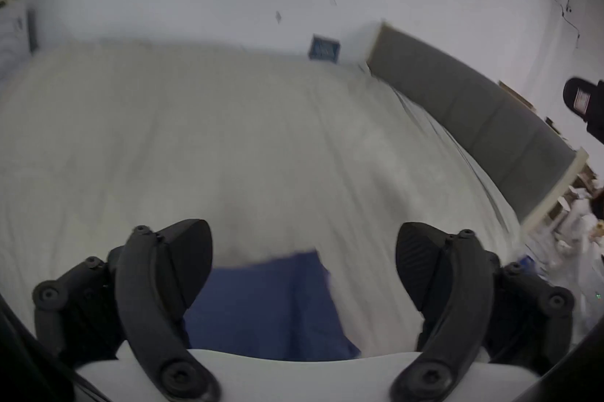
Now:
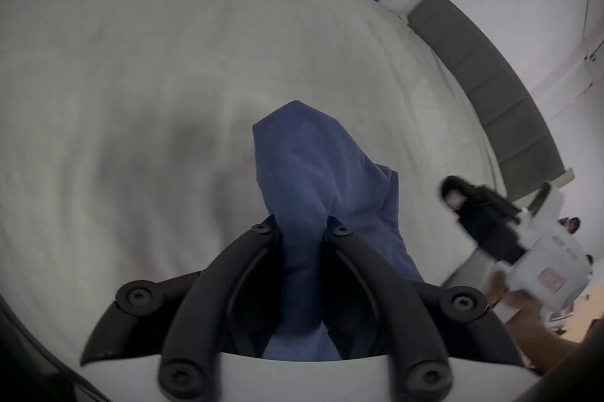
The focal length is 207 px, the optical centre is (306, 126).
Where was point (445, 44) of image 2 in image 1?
[407, 79]
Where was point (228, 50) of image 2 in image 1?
[146, 166]
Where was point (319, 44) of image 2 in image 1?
[231, 139]
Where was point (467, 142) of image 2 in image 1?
[444, 178]
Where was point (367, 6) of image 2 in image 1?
[316, 72]
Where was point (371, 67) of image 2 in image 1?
[293, 143]
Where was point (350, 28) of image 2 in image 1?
[278, 108]
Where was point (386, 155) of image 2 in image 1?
[293, 234]
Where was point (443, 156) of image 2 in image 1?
[399, 211]
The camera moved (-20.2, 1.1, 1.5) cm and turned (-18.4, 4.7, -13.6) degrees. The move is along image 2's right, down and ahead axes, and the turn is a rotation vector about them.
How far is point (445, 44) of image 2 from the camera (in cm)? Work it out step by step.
Match in image 1: (407, 79)
Lens distortion: too large to triangulate
Depth by eye ≈ 82.3 cm
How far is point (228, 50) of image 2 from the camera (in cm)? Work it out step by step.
Match in image 1: (146, 166)
Lens distortion: too large to triangulate
Depth by eye ≈ 24.9 cm
